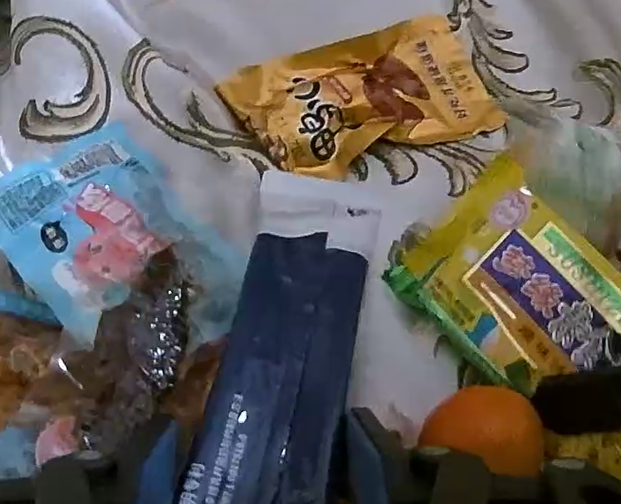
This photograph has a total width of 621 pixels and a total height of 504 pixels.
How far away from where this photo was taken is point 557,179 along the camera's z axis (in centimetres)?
19.5

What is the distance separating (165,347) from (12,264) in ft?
0.237

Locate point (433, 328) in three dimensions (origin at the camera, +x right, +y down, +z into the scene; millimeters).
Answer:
(39, 24, 191)

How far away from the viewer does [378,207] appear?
222 millimetres

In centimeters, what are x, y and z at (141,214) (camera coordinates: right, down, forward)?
(-5.8, -1.3, 20.5)

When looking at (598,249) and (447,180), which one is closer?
(598,249)

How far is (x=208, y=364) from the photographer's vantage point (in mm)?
179

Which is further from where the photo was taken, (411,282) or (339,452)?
(411,282)

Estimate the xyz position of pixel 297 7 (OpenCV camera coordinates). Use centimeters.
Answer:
(-0.4, -10.6, 25.1)

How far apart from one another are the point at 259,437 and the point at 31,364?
9.2 centimetres

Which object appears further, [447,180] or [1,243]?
[447,180]

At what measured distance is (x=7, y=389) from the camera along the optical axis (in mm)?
181

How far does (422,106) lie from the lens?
246 mm

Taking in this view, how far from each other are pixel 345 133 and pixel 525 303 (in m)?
0.100

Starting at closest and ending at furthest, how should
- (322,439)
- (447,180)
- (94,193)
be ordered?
(322,439), (94,193), (447,180)

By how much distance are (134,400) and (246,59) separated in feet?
0.489

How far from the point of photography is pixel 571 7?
256 millimetres

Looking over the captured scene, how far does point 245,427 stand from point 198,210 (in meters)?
0.106

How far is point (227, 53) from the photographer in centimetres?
24.6

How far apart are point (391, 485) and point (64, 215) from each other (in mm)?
141

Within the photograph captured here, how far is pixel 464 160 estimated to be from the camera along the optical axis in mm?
232

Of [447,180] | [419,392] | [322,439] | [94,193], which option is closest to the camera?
[322,439]

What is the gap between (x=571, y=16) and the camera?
256 mm
